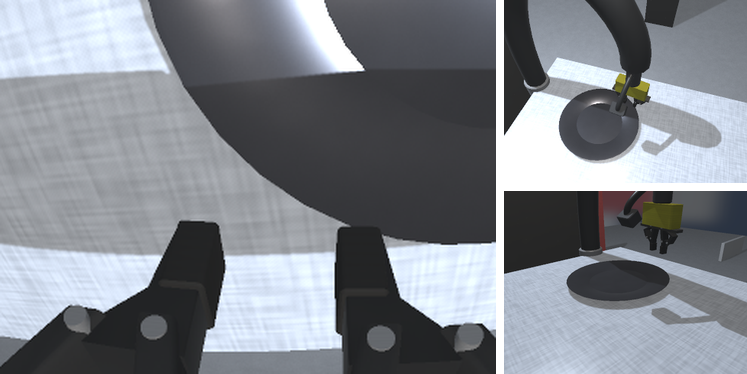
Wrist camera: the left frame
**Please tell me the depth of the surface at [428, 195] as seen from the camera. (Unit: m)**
About 0.177 metres.

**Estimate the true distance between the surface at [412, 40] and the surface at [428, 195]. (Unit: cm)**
They're about 6.7 centimetres apart.

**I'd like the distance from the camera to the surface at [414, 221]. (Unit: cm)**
Maybe 18.4 centimetres.

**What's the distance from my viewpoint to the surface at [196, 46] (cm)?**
About 14.8 centimetres from the camera.

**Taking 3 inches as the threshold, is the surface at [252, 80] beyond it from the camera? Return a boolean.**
True

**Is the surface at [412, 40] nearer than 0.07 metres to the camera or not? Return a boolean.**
False

